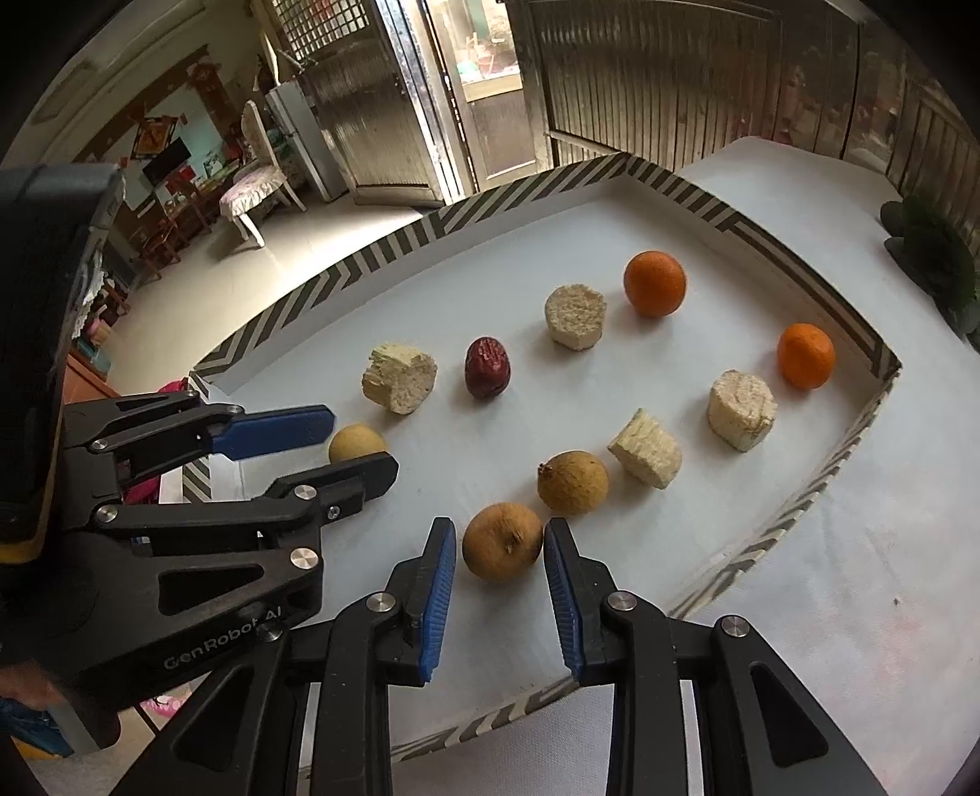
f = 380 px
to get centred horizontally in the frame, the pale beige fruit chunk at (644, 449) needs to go left.
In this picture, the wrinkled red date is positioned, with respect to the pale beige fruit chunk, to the left.
